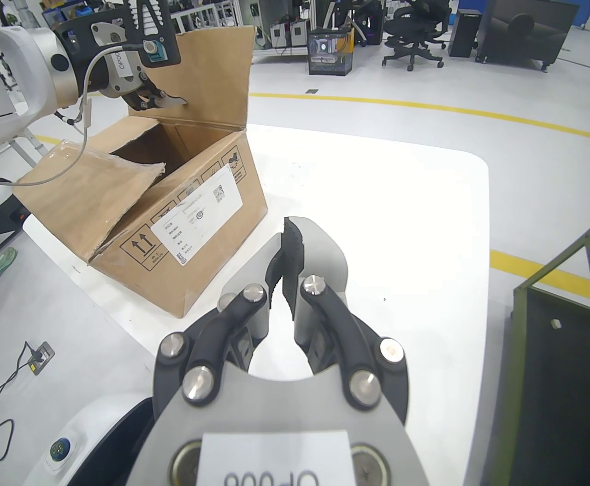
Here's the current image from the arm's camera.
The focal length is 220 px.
Of the pair the box at pixel (216,257) and the point at (475,55), the one farther out is the point at (475,55).
The white printed label at pixel (199,216) appears at a camera distance of 28 cm.
Along the camera's viewing axis, the point at (111,254) is 21 cm out.
In the depth comparison of the point at (139,289) and the point at (465,95), the closer one is the point at (139,289).
Measured from the camera, the closer of the point at (278,98) and the point at (421,99) is the point at (421,99).
Measured from the camera, the point at (385,77) is 228 cm away.
Taking depth into account, the point at (421,99) and the box at pixel (216,257) are 240 cm apart.
